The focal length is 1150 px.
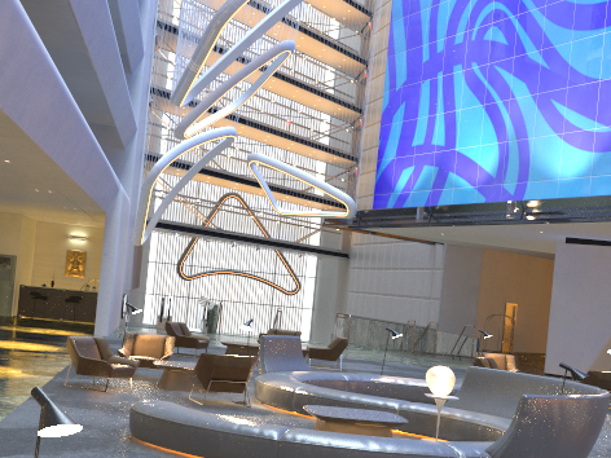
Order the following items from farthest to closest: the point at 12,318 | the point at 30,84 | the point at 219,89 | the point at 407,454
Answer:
the point at 12,318 → the point at 219,89 → the point at 30,84 → the point at 407,454

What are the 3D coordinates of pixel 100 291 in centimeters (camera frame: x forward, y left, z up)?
(3163, 571, -175)

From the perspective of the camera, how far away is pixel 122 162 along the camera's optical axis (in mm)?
38877

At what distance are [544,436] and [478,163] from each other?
82.5ft

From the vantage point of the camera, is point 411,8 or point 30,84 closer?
point 30,84

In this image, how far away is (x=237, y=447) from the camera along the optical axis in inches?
437

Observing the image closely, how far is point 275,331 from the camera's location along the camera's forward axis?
29.1 metres

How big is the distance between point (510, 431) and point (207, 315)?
28465 mm

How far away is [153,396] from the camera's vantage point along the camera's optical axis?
1698 cm

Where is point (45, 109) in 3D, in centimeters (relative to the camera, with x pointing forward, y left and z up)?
(1488, 338, 156)

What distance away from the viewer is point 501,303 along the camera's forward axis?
4895 cm

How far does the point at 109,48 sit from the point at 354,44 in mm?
37160

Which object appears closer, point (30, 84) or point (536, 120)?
point (30, 84)

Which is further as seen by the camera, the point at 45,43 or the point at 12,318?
the point at 12,318

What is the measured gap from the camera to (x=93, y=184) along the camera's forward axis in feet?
82.3

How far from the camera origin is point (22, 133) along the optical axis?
14602 mm

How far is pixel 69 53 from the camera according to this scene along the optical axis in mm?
26453

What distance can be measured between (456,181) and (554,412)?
1024 inches

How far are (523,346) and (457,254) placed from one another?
6376 mm

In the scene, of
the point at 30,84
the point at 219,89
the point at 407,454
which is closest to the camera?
the point at 407,454

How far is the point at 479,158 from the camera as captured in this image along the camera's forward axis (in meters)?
36.0

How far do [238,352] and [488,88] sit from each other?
539 inches

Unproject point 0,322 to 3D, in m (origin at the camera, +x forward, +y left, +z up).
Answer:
(33.48, 9.02, -2.77)
